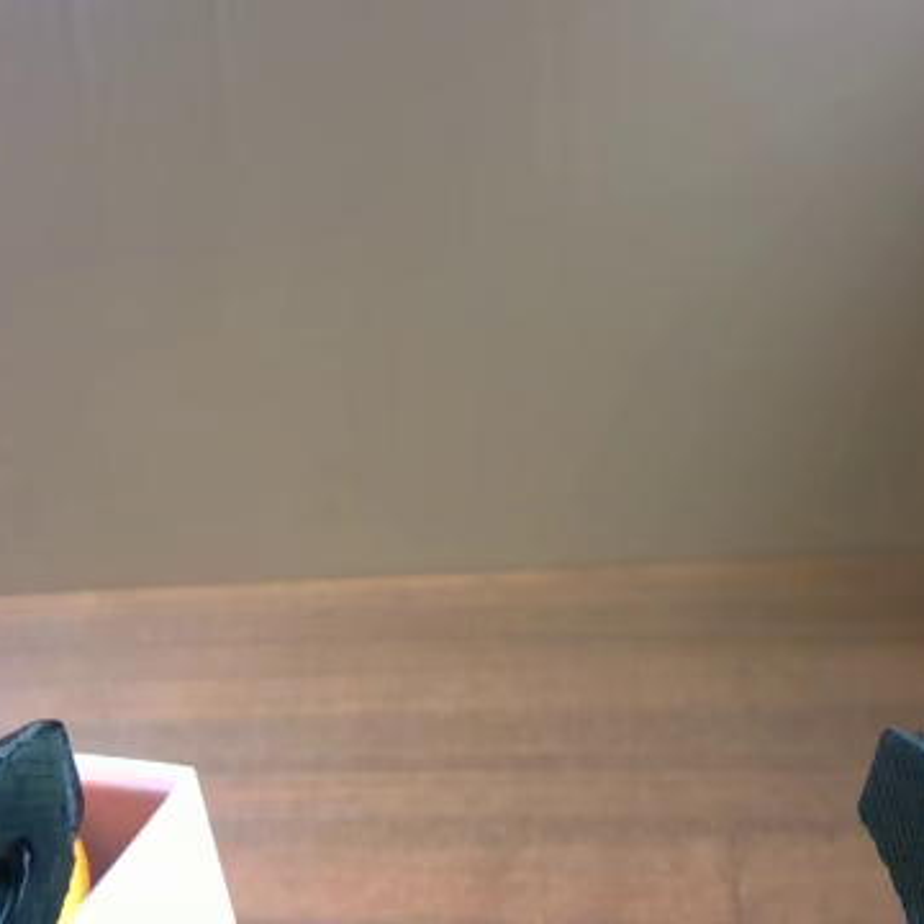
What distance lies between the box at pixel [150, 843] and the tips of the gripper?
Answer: Approx. 25.2 cm.
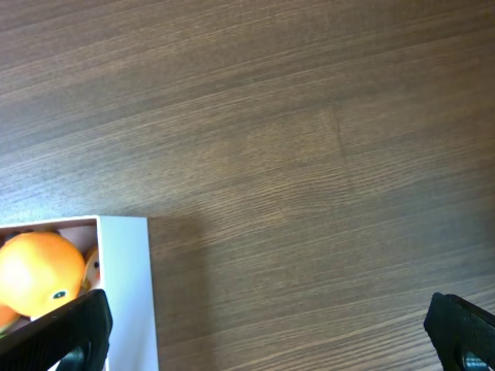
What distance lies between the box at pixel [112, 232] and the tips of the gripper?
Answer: Approx. 21.2 cm.
